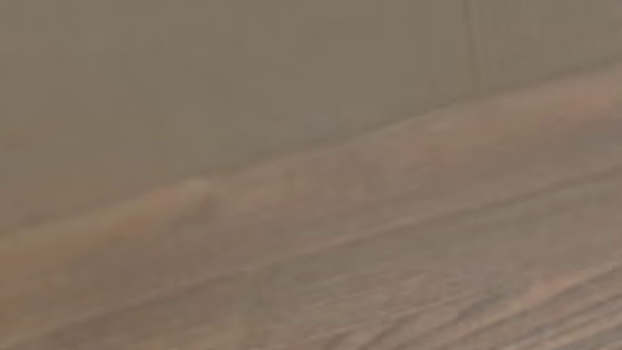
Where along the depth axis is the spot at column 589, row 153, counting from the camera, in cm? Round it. 50
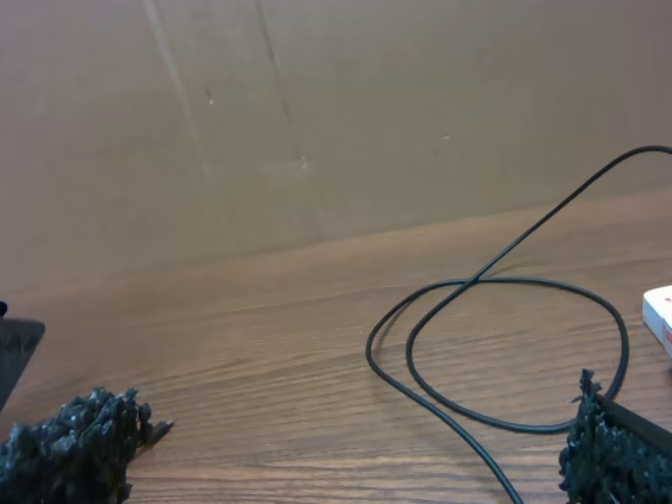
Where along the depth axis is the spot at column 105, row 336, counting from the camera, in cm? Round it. 57
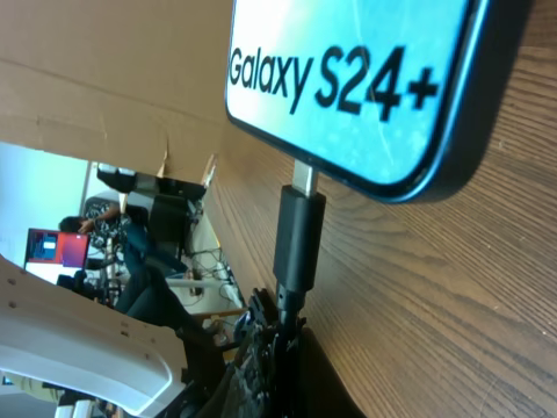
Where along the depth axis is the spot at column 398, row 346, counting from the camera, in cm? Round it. 32
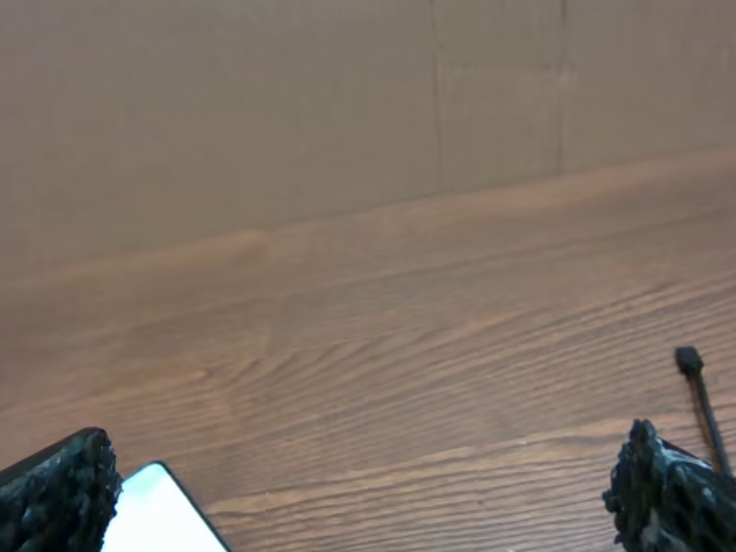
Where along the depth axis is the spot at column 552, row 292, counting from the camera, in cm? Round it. 43
